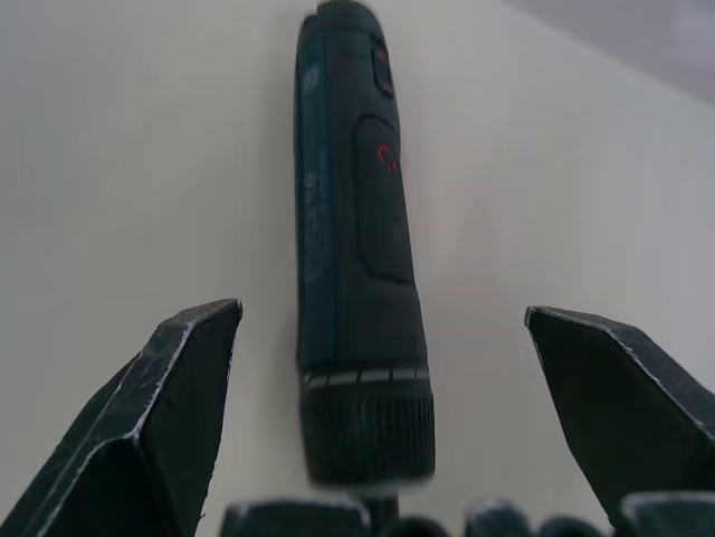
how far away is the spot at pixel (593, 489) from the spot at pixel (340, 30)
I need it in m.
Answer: They're about 0.148 m apart.
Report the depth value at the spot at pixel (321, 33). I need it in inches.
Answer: I'd estimate 5.9 in.
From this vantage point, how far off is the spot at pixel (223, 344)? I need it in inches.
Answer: Its depth is about 3.7 in.
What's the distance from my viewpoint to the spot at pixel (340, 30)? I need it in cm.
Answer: 14.9 cm or so.
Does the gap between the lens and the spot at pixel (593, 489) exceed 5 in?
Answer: No.
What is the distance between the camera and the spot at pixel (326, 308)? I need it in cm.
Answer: Approximately 11.3 cm.
